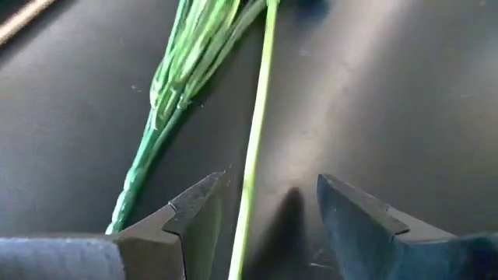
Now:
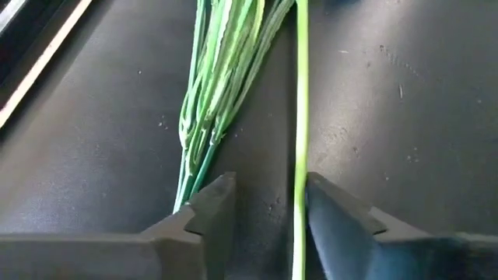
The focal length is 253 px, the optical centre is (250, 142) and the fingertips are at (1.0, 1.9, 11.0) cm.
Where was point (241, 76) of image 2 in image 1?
[213, 53]
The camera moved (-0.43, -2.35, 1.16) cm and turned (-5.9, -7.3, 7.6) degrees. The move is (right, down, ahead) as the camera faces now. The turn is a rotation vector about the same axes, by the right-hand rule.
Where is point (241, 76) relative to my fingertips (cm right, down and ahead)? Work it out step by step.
Match in image 1: (213, 53)
Lens distortion: small
Without the rotation = (213, 53) rotated by (5.9, 7.3, -7.6) degrees = (231, 28)
Disparity in y = 28 - 76 = -48 px
Pixels from centre = 28 - 142 = -114 px
Depth = (focal length × move down - pixels from centre × move ahead) / disparity = (253 × (-2.35) - (-114) × 1.16) / (-48) = (-594.55 - (-132.24)) / (-48) = -462.31 / (-48) = 9.6 cm
Right of the camera = (x - centre x) × depth / focal length = (241 - 250) × 9.6 / 253 = -0.3 cm
Down from the camera = (y - centre y) × depth / focal length = (76 - 142) × 9.6 / 253 = -2.5 cm
Offset = (right, down, depth) - fingertips = (-0.3, -2.5, 9.6) - (1.0, 1.9, 11.0) = (-1.3, -4.4, -1.4) cm
Between the fingers? no
